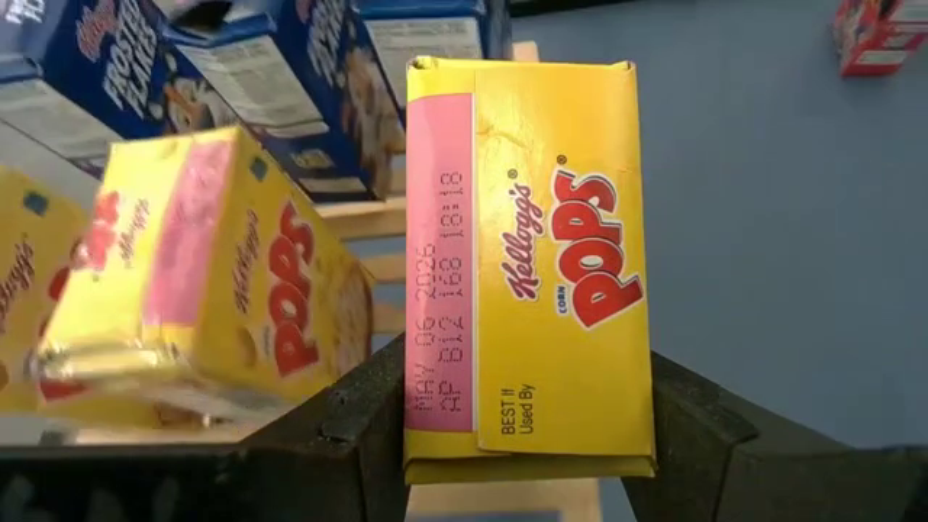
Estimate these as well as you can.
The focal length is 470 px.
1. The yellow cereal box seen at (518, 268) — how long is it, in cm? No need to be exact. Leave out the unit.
6
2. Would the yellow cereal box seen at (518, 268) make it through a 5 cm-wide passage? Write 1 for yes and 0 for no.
1
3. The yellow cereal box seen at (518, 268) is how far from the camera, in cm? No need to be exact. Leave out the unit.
7
